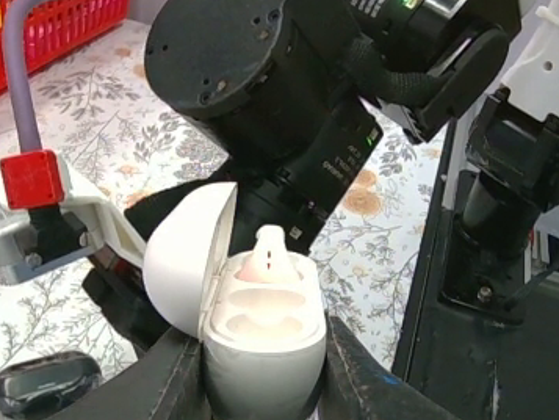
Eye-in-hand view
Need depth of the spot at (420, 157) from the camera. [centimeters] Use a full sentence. The camera's distance to the spot at (420, 157) comes out to 66.7 cm.
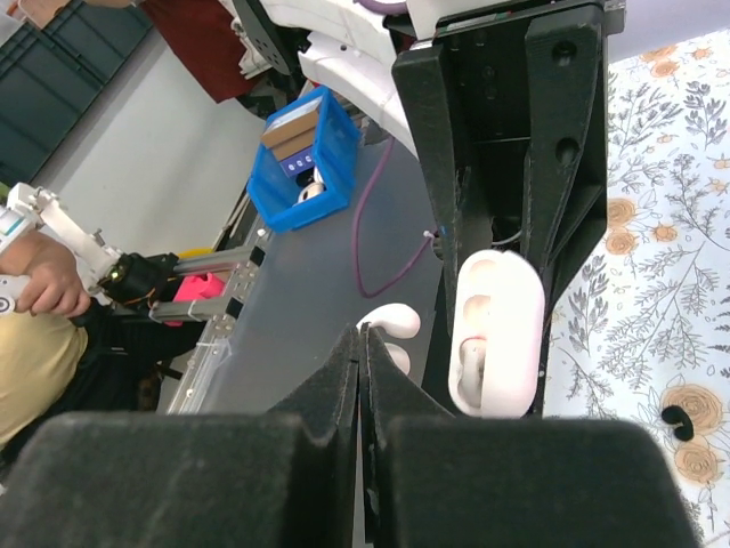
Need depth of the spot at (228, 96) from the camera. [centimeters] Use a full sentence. The camera's distance to the spot at (228, 96) comes out to 145.4 cm.
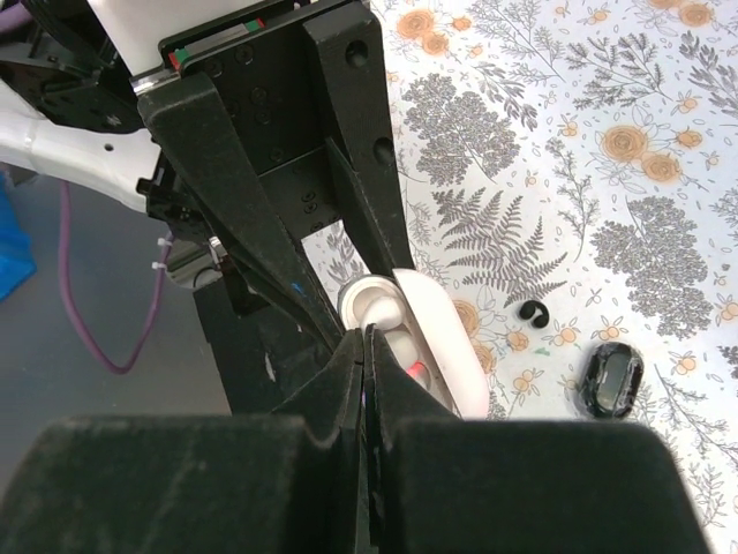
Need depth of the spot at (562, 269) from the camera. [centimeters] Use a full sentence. The camera's distance to the spot at (562, 269) comes out to 41.9 cm.
